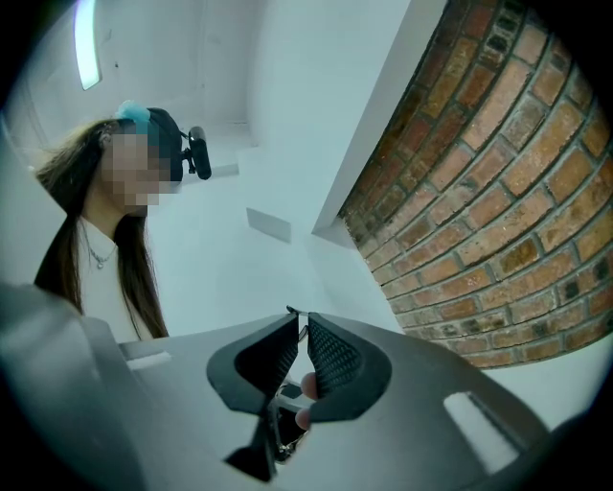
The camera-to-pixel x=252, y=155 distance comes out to 849 millimeters.
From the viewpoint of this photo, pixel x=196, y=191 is 763 millimeters away.
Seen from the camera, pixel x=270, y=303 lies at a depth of 553 millimeters.
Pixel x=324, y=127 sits 326 millimeters from the camera.
